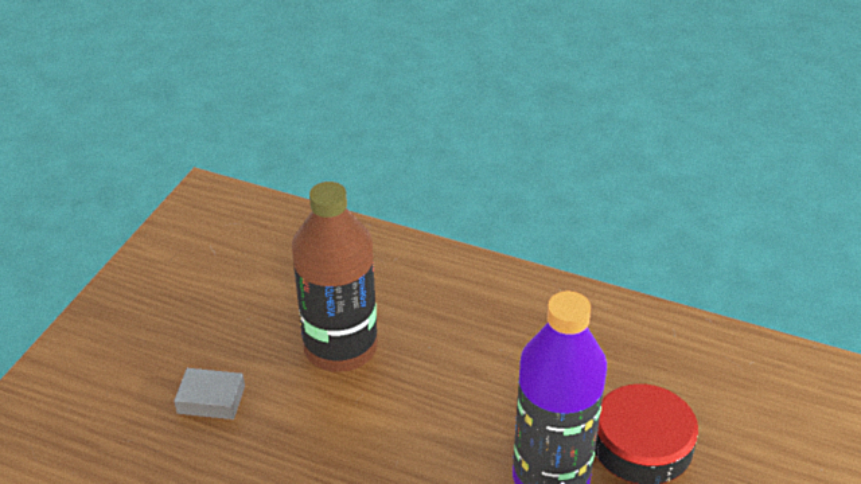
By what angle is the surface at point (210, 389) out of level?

About 0 degrees

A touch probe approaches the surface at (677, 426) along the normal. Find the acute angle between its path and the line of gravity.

About 0 degrees

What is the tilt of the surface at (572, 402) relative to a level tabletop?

About 90 degrees

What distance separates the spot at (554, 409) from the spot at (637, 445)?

About 12 centimetres

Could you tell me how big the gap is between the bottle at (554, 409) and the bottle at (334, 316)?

About 17 centimetres

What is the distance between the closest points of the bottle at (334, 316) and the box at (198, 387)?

About 6 centimetres

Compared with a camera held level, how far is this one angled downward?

About 43 degrees

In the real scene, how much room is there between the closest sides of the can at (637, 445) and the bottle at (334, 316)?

About 21 centimetres

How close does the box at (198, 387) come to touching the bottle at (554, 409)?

About 24 centimetres

